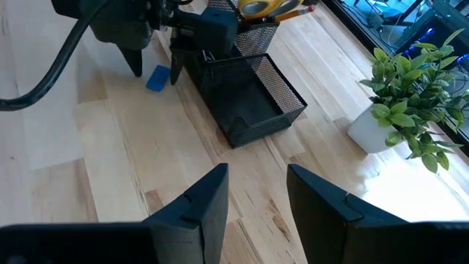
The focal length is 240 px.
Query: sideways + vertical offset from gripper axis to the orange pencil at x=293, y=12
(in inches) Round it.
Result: right 2 inches and up 4 inches
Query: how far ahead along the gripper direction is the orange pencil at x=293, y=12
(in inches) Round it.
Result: 9 inches
